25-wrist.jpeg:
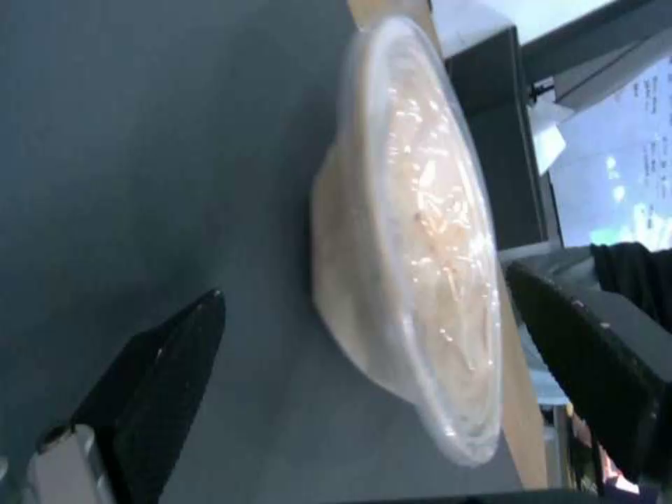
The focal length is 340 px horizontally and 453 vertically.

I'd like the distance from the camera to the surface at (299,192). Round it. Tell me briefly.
The surface at (299,192) sits about 17cm away.
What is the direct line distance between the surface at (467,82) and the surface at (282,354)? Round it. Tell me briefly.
approx 38cm
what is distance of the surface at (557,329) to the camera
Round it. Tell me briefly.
The camera is 9cm from the surface at (557,329).
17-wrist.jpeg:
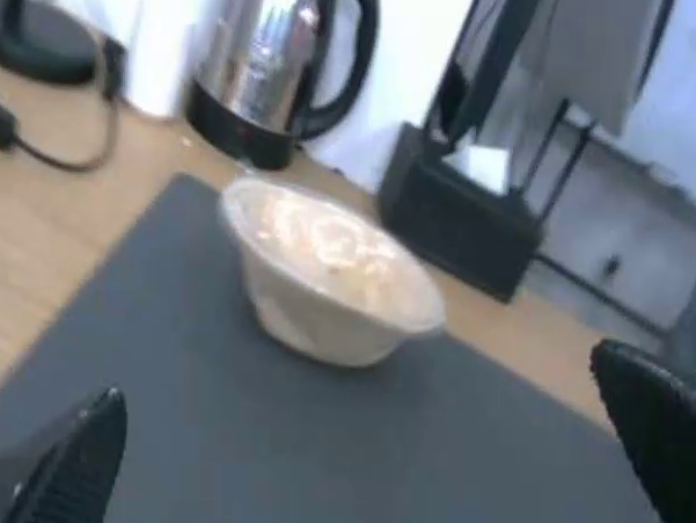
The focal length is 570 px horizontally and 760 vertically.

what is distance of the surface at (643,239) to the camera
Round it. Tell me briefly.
I'd estimate 281cm.
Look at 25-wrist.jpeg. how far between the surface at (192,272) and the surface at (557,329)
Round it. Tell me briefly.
11cm or so.
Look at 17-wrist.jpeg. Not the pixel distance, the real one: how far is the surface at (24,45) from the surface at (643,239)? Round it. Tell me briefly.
Around 284cm, point to point.
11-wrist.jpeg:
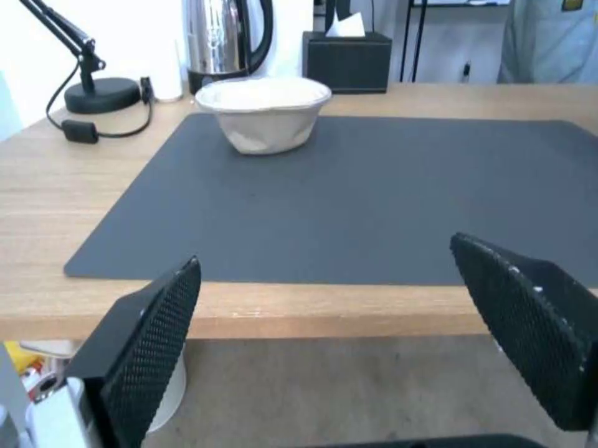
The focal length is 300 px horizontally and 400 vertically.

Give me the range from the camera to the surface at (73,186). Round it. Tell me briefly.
That's 38cm.
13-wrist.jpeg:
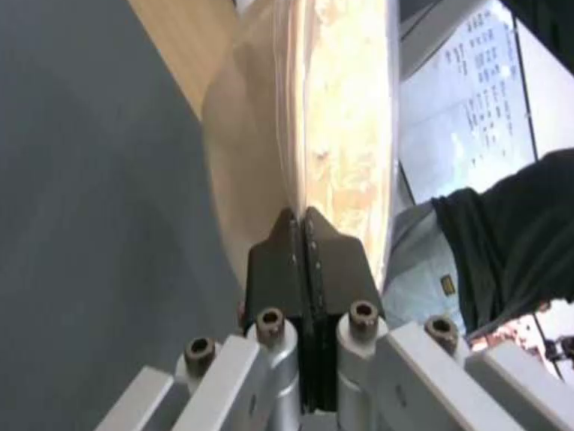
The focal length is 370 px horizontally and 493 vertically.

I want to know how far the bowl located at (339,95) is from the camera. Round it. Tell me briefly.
Depth: 19cm.
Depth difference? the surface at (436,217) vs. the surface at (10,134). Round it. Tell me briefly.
The surface at (436,217) is 109cm farther back.
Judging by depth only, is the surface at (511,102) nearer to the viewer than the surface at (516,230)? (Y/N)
N
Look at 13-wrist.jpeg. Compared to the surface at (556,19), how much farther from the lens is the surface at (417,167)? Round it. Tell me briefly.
Roughly 223cm.
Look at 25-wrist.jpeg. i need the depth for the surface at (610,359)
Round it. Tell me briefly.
Somewhere near 8cm.
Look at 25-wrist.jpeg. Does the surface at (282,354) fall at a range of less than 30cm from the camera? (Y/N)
Y
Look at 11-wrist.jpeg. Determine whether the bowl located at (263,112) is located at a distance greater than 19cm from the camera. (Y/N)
Y
